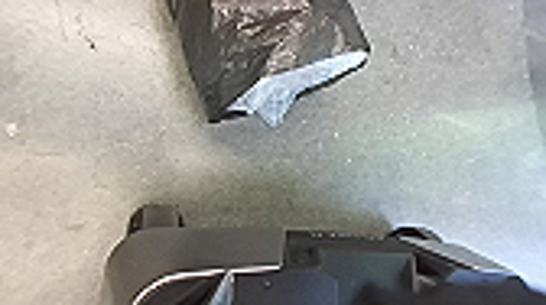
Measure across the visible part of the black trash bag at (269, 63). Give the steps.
Physical size ≈ 26.7 cm
Edge pixels: (190, 63), (362, 63)
Size in the image = 362 - 190 = 172 px
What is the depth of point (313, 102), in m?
0.66
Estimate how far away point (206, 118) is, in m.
0.56
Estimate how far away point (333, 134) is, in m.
0.69
